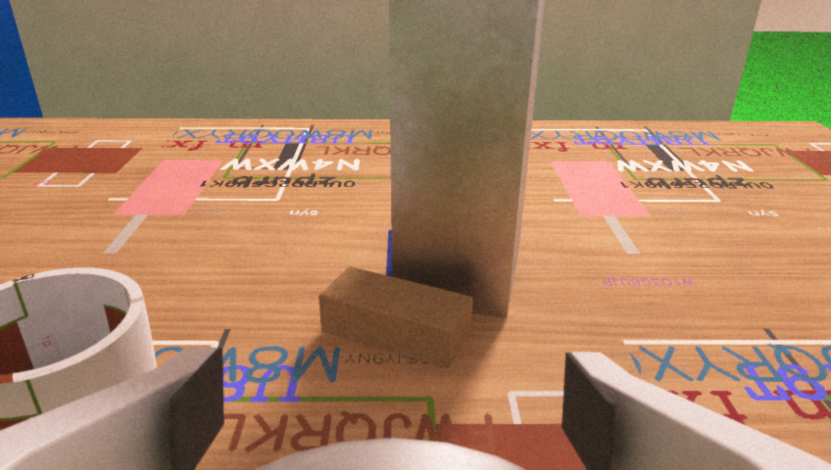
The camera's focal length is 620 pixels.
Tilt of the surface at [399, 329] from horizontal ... 90 degrees
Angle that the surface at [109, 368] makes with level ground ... 89 degrees
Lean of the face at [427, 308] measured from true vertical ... 90 degrees
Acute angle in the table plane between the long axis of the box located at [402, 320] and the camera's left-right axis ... 24 degrees
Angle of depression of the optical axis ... 29 degrees
